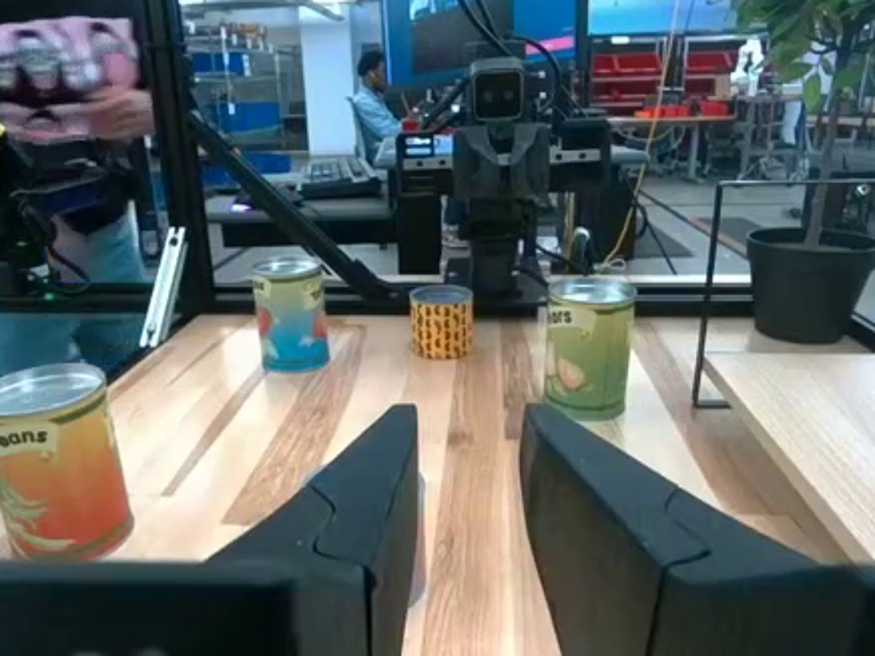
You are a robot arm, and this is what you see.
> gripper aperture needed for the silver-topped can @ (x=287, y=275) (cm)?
6.1
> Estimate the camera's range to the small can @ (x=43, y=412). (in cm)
33.5
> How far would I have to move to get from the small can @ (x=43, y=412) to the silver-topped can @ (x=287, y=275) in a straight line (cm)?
28.7
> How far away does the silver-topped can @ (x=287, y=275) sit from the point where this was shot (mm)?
597
